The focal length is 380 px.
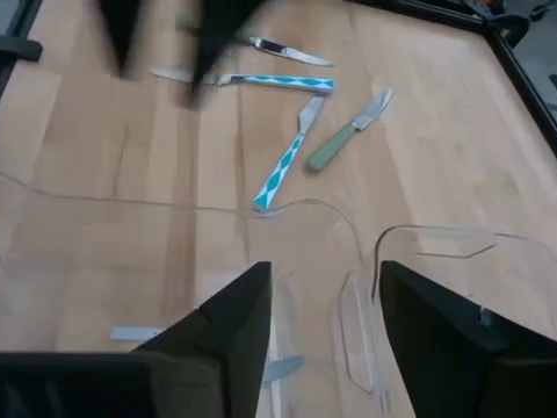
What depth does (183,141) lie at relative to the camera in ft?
1.278

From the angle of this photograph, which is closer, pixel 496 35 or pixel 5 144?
pixel 5 144

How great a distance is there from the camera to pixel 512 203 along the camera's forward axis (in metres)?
0.476

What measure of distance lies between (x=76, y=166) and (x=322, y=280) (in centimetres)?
24.6

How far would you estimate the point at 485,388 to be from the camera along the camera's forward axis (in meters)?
0.057

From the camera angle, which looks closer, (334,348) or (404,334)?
(404,334)

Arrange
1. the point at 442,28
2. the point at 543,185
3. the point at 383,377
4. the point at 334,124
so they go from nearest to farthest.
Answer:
the point at 383,377 < the point at 334,124 < the point at 543,185 < the point at 442,28

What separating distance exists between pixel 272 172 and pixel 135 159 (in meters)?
0.135

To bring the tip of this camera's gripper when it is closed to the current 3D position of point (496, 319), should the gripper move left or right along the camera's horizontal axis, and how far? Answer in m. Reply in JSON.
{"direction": "right", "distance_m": 0.027}

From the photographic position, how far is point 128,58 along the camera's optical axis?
219 mm

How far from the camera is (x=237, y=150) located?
40.1 cm

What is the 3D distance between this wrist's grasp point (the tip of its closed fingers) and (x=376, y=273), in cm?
27.2

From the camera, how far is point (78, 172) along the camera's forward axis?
34.0 centimetres

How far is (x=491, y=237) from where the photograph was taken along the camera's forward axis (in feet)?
1.423

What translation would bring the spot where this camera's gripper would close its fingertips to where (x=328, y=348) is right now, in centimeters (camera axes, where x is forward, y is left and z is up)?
(20.5, -2.8, -9.9)

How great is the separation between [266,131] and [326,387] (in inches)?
10.54

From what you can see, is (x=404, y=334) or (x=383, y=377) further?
(x=383, y=377)

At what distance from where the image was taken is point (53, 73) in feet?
1.287

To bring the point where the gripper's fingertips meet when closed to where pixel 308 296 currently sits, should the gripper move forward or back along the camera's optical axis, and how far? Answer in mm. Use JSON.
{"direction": "forward", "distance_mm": 226}

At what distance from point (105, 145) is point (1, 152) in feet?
0.270

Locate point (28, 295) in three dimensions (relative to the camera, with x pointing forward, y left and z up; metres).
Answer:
(0.278, 0.183, -0.063)

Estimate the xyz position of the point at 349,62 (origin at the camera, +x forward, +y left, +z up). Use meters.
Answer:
(0.545, -0.104, 0.214)

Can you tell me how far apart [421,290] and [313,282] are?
26.4 cm

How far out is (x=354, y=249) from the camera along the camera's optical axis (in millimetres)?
374

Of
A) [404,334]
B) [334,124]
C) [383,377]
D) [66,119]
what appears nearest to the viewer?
[404,334]

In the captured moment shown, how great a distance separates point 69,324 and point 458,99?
580 millimetres

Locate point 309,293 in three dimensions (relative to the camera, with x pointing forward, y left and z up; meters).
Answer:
(0.336, -0.028, -0.075)
